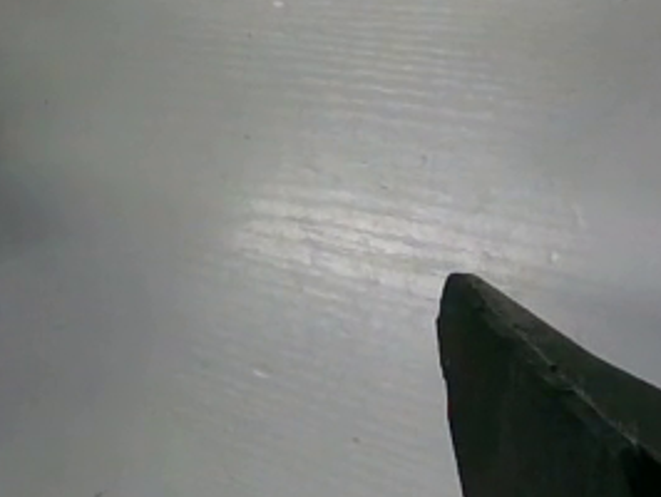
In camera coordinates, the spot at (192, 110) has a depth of 27.4cm.
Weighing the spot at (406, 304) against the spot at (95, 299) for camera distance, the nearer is the spot at (406, 304).
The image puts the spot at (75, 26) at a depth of 28.4cm.
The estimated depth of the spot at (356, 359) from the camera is 27.0cm.
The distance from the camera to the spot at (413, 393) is 26.6cm.
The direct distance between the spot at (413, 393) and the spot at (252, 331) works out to 5.0cm.
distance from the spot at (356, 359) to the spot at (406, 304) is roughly 2.2cm
